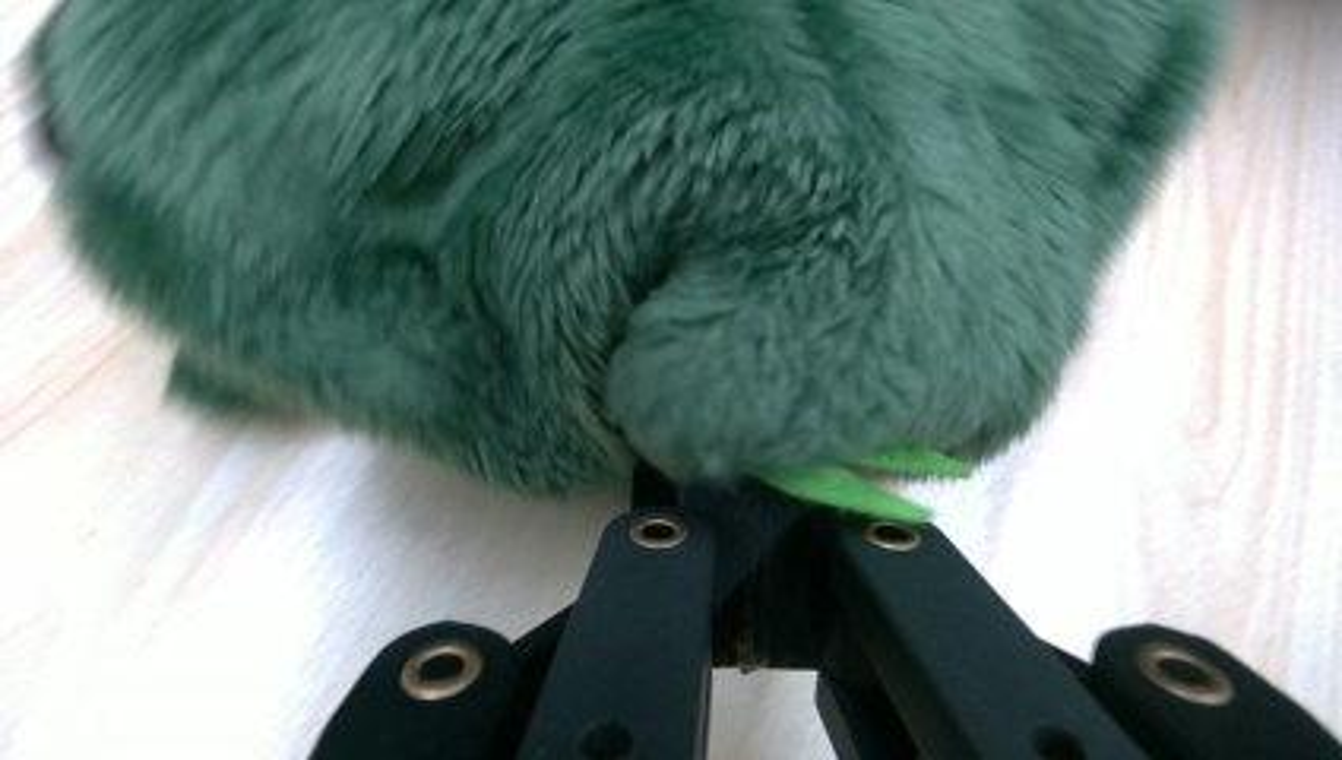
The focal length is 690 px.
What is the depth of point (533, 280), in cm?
7.6
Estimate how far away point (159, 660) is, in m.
0.10
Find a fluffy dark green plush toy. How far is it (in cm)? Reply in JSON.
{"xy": [634, 223], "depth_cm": 7.4}
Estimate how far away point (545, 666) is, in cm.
6.2
